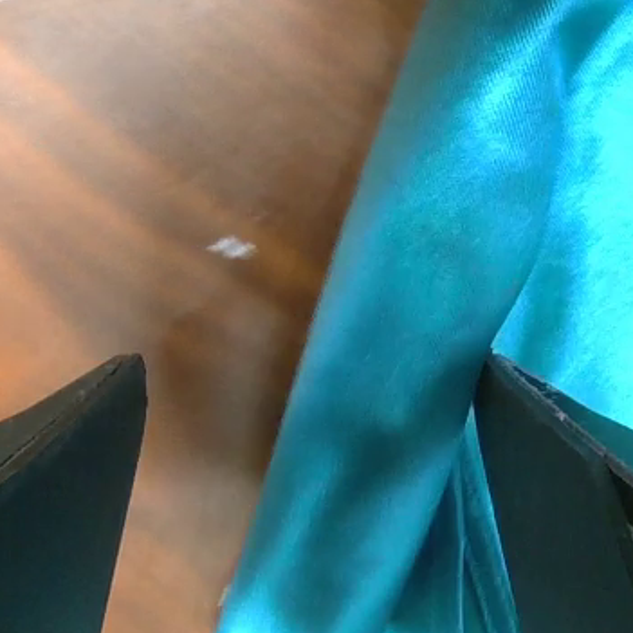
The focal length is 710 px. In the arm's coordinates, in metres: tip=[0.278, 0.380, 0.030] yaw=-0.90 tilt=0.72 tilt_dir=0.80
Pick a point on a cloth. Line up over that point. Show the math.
Cloth: pixel (617, 184)
Where the gripper would land: (307, 370)
Gap right in the picture ≈ 0.064 m
Gap up in the picture ≈ 0.039 m
Picture right, in the arm's axes = (cos(yaw), sin(yaw)) = (cos(-0.90), sin(-0.90)) = (0.622, -0.783)
Picture up, in the arm's axes = (-sin(yaw), cos(yaw)) = (0.783, 0.622)
Move = gap right * picture right + gap up * picture up = 0.064 * (0.622, -0.783) + 0.039 * (0.783, 0.622) = (0.070, -0.026) m
Target = tip + move = (0.278, 0.380) + (0.070, -0.026) = (0.348, 0.354) m
Distance to move = sqrt(0.070^2 + (-0.026)^2) = 0.075 m
Lined up before moving (within 0.02 m)? 0.075 >= 0.02, so no
